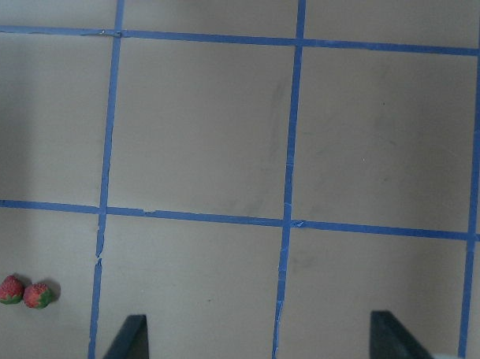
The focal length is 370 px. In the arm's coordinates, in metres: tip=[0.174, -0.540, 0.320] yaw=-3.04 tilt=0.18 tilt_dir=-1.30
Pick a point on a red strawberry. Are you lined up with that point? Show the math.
Red strawberry: at (9, 291)
Spot straight below the gripper: (249, 251)
Offset right in the picture ~ -0.307 m
Offset up in the picture ~ -0.042 m
Picture right, in the arm's axes = (cos(yaw), sin(yaw)) = (cos(-3.04), sin(-3.04)) = (-0.995, -0.101)
Picture up, in the arm's axes = (-sin(yaw), cos(yaw)) = (0.101, -0.995)
Move = offset right * picture right + offset up * picture up = -0.307 * (-0.995, -0.101) + (-0.042) * (0.101, -0.995) = (0.301, 0.073) m
New position = tip + move = (0.174, -0.540) + (0.301, 0.073) = (0.475, -0.467) m
Distance to move = sqrt(0.301**2 + 0.073**2) = 0.310 m
Lined up (within 0.02 m)? 0.310 >= 0.02, so no
